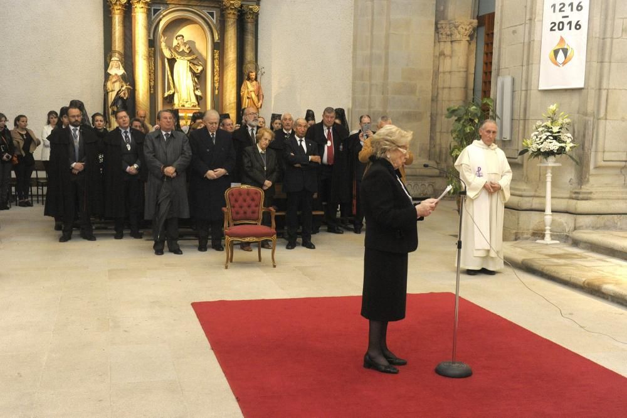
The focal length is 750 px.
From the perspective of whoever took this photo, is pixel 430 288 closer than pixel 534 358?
No

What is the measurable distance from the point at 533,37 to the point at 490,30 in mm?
5307

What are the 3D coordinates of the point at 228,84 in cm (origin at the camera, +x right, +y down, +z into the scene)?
(-176, -258, 1550)

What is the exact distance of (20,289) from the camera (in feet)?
23.2

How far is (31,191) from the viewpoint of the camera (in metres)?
14.0

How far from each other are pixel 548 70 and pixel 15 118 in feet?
30.7

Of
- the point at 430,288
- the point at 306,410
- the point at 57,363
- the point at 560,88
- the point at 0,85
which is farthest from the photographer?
the point at 0,85

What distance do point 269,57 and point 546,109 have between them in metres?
7.68

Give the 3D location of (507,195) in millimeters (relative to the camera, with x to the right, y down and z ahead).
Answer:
(2164, -150, 8328)

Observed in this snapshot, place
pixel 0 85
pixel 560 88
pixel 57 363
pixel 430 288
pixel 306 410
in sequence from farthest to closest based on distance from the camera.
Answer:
pixel 0 85
pixel 560 88
pixel 430 288
pixel 57 363
pixel 306 410

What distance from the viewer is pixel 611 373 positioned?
4969mm

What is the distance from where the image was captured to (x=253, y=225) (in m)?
8.83

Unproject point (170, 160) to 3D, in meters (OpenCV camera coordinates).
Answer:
(-1.75, -0.59, 9.11)

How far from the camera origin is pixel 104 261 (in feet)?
28.1

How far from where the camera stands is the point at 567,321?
637 cm

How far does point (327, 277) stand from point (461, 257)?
1584 mm

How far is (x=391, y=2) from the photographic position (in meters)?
15.6

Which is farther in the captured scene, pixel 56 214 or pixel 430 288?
pixel 56 214

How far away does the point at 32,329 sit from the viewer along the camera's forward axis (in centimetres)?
572

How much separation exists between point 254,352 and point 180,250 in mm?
4214

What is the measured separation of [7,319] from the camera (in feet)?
19.7

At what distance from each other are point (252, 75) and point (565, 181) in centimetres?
744

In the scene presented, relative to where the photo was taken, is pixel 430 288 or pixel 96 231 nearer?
pixel 430 288
